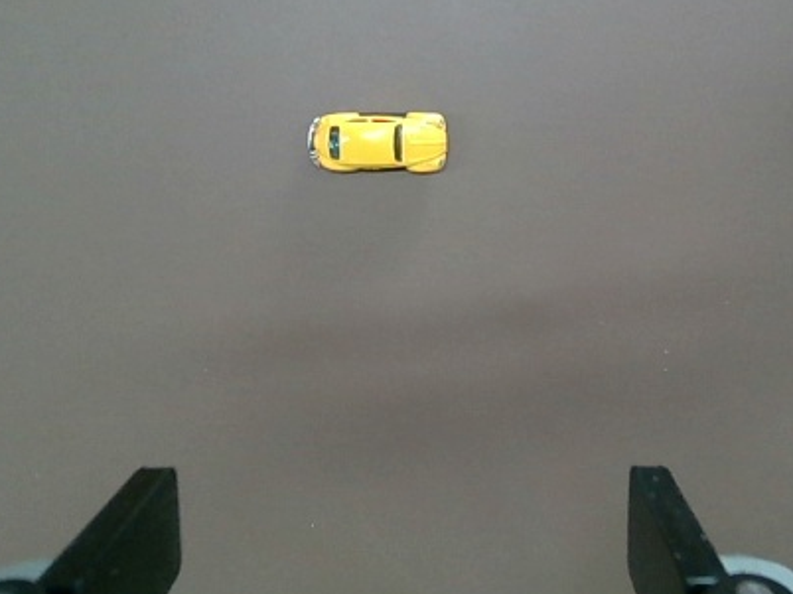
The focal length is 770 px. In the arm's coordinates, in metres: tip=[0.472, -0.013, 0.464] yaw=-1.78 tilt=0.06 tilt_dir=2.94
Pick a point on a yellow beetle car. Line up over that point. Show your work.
Yellow beetle car: pixel (344, 141)
Spot straight below the gripper: (441, 179)
Offset right in the image ≈ -0.074 m
Offset up in the image ≈ 0.036 m
Image right, in the arm's axes = (cos(yaw), sin(yaw)) = (cos(-1.78), sin(-1.78)) = (-0.208, -0.978)
Image up, in the arm's axes = (-sin(yaw), cos(yaw)) = (0.978, -0.208)
Move = offset right × image right + offset up × image up = -0.074 × (-0.208, -0.978) + 0.036 × (0.978, -0.208) = (0.051, 0.065) m
New position = tip + move = (0.472, -0.013) + (0.051, 0.065) = (0.523, 0.052) m
Distance to move = √(0.051² + 0.065²) = 0.083 m
Lined up already (within 0.02 m)? 0.083 ≥ 0.02, so no
